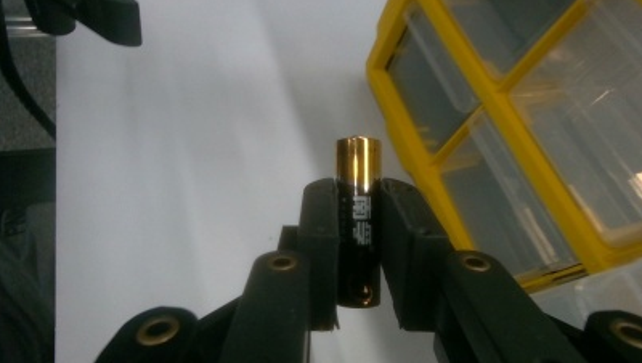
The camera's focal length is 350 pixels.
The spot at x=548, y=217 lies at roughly 0.210 meters from the camera.
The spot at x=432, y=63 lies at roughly 0.275 meters from the camera.
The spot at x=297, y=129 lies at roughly 0.330 meters from the camera.
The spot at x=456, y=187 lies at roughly 0.295 meters from the camera.
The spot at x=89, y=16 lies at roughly 0.140 meters from the camera.
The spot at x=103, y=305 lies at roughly 0.224 meters from the camera.
